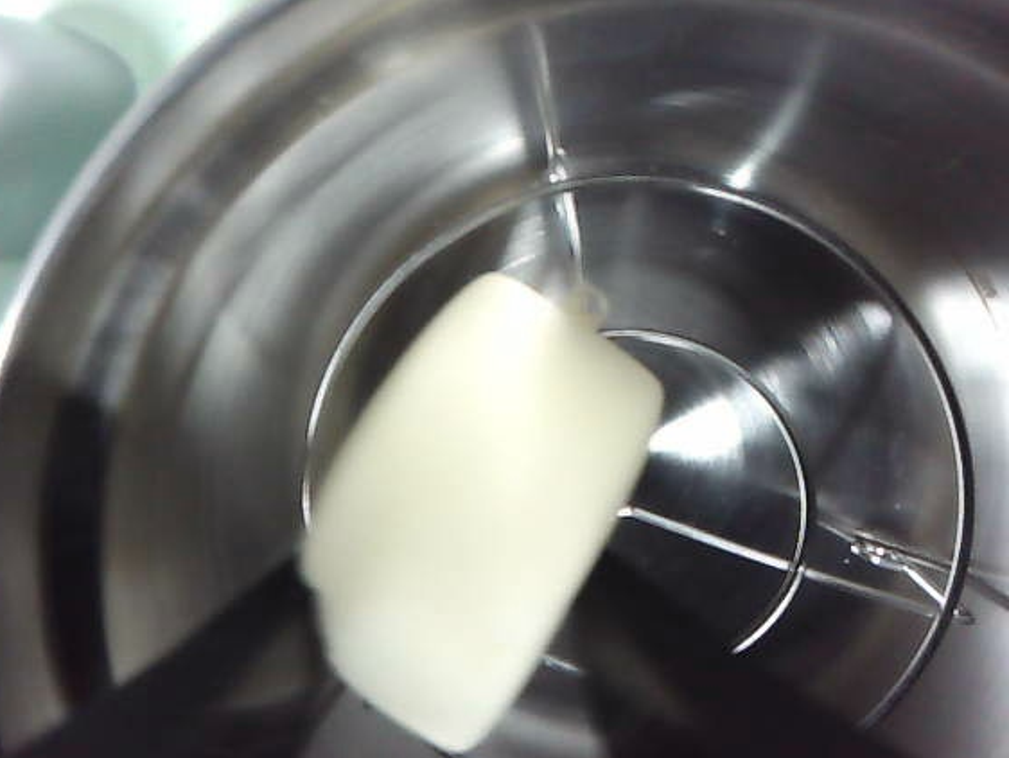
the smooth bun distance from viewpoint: 4 inches.
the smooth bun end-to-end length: 3 inches.
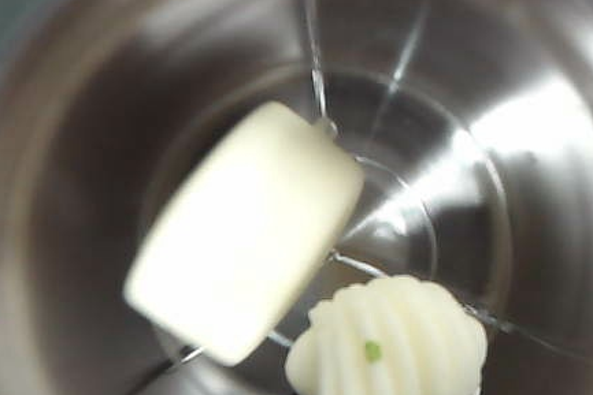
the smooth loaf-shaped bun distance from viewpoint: 5 inches.
